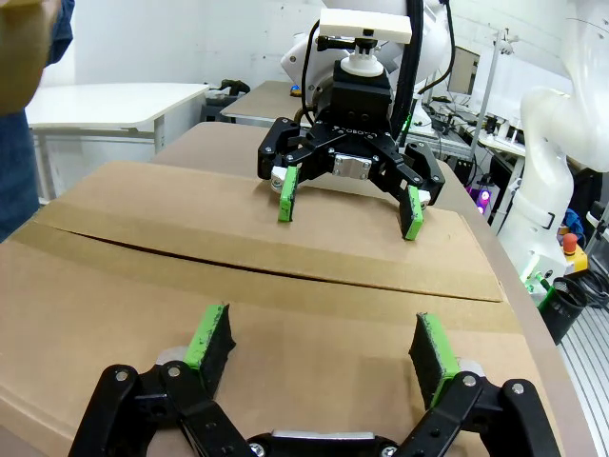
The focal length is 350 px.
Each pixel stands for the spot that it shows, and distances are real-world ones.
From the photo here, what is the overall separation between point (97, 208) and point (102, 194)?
2.1cm

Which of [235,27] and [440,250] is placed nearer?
[440,250]

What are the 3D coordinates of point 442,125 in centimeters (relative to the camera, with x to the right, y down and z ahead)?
(71.3, -56.2, 164.1)

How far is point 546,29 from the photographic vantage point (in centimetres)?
232.0

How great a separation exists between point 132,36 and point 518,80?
215.9cm

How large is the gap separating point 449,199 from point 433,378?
0.522 meters

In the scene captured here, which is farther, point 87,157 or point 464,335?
point 87,157

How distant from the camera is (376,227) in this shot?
25.3 cm

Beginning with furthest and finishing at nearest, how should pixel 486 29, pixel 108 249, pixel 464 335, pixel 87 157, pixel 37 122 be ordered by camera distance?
pixel 486 29 → pixel 87 157 → pixel 37 122 → pixel 108 249 → pixel 464 335

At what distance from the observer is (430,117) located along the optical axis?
1.673 metres

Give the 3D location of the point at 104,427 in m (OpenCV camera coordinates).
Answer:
(-0.051, 0.049, 0.068)

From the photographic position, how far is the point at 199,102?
2682 millimetres

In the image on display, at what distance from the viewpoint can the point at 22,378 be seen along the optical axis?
0.332ft

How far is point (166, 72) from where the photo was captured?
2191 mm

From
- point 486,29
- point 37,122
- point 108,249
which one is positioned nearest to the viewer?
point 108,249

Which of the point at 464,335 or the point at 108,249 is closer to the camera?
the point at 464,335

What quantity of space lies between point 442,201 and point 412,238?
36.3 centimetres

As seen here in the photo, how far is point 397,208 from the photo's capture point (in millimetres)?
284

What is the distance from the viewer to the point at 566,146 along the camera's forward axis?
0.458 meters

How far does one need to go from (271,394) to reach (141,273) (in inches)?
4.14

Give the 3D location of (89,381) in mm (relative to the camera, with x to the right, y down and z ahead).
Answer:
(-86, 59, 111)

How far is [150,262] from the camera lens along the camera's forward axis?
0.190 m

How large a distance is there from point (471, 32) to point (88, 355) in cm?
341.8
